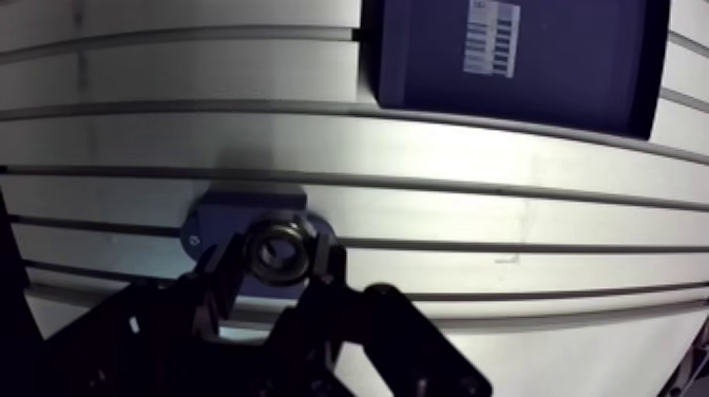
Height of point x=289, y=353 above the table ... 0.195 m
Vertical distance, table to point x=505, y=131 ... 0.000 m
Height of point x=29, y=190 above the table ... 0.000 m
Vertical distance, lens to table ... 0.263 m
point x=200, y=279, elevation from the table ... 0.153 m
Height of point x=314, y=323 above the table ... 0.181 m
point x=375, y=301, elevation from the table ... 0.165 m
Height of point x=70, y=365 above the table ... 0.200 m
